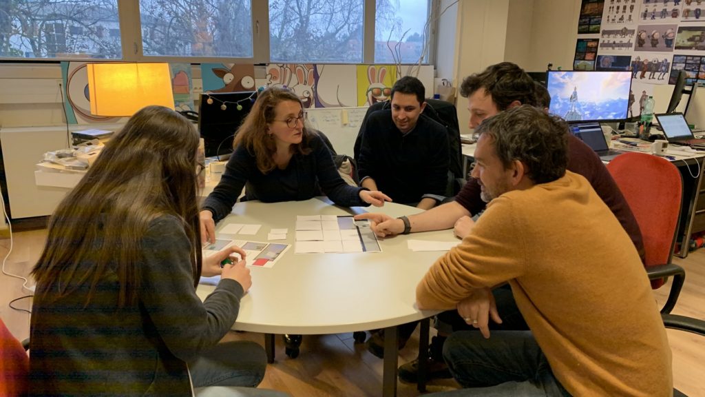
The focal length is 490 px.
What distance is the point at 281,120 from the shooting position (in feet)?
6.70

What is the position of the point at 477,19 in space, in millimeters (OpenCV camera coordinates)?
(1239, -1772, 4883)

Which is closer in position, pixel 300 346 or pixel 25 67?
pixel 300 346

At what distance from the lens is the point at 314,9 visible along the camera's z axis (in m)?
4.61

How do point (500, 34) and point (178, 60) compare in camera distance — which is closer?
point (178, 60)

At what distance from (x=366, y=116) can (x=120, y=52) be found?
7.31ft

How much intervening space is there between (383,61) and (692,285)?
3.33m

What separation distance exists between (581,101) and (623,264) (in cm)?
262

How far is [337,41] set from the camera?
4805mm

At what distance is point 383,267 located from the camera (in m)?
1.47

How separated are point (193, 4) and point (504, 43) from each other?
3130mm

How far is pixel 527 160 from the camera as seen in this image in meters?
1.16

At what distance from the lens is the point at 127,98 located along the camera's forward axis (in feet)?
8.14

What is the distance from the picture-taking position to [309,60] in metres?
4.71

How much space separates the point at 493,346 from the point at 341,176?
1.22m

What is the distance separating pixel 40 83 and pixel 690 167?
4.56 meters

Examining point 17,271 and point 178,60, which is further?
point 178,60

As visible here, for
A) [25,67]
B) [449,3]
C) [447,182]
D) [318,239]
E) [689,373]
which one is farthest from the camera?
[449,3]

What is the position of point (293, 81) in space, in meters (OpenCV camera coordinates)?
(-0.52, -1.03, 4.36)

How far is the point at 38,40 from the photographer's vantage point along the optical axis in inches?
144

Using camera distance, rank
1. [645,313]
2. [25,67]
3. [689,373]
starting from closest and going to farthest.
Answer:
1. [645,313]
2. [689,373]
3. [25,67]

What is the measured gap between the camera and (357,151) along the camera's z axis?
3.11 m

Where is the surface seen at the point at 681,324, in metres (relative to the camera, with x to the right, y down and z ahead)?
(0.89, 0.34, 1.32)
